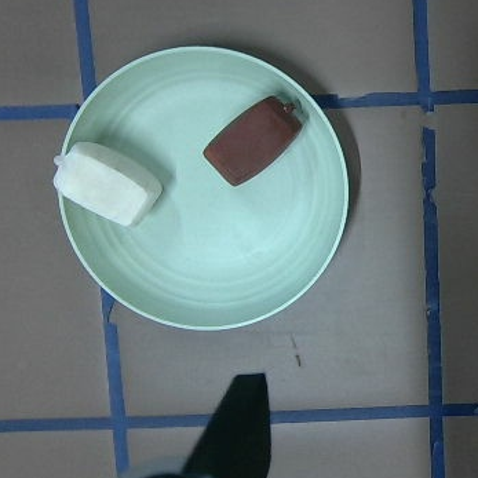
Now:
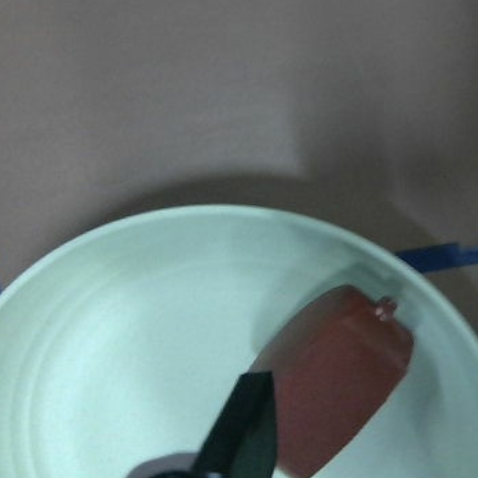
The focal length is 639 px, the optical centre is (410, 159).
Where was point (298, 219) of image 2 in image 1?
[254, 58]
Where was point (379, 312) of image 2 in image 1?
[285, 108]
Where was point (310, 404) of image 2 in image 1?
[245, 141]
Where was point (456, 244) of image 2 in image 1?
[337, 95]
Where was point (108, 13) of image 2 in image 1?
out of view
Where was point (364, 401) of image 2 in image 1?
[271, 145]
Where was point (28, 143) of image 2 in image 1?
[126, 9]
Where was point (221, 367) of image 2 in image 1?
[205, 139]
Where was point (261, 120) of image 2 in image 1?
[245, 14]
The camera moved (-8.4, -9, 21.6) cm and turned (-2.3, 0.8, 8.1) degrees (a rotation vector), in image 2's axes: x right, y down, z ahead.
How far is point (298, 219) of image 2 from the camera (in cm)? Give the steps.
Same point in image 1: (254, 58)
Lens distortion: small
With the camera's turn undone = (254, 58) rotated by (2.3, -0.8, -8.1) degrees = (229, 55)
Parallax in y = 55 - 219 = -164 px
Pixels from centre = 55 - 159 = -104 px
Depth = (focal length * move down - pixels from centre * move ahead) / parallax = (639 * (-9) - (-104) * 21.6) / (-164) = (-5751 - (-2246.4)) / (-164) = -3504.6 / (-164) = 21.4 cm
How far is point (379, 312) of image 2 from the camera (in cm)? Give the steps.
Same point in image 1: (285, 108)
Lens distortion: small
With the camera's turn undone = (285, 108) rotated by (2.3, -0.8, -8.1) degrees = (267, 101)
Parallax in y = 101 - 312 = -211 px
Pixels from centre = 101 - 159 = -58 px
Depth = (focal length * move down - pixels from centre * move ahead) / parallax = (639 * (-9) - (-58) * 21.6) / (-211) = (-5751 - (-1252.8)) / (-211) = -4498.2 / (-211) = 21.3 cm
